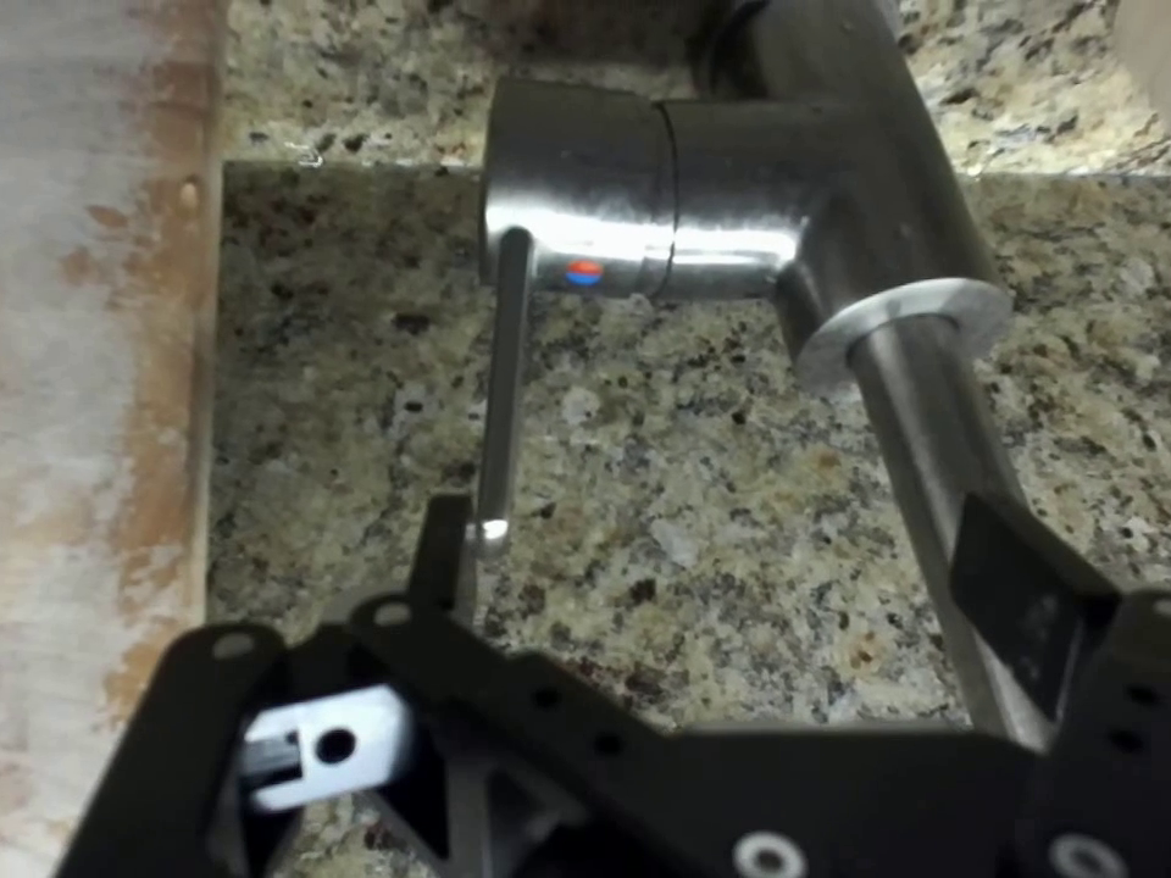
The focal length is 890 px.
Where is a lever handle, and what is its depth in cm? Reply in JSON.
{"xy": [516, 248], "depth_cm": 19.5}
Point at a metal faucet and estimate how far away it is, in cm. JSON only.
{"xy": [766, 190], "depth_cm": 19.9}
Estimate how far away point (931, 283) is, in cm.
18.9
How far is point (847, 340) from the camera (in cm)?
20.1
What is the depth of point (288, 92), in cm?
24.8
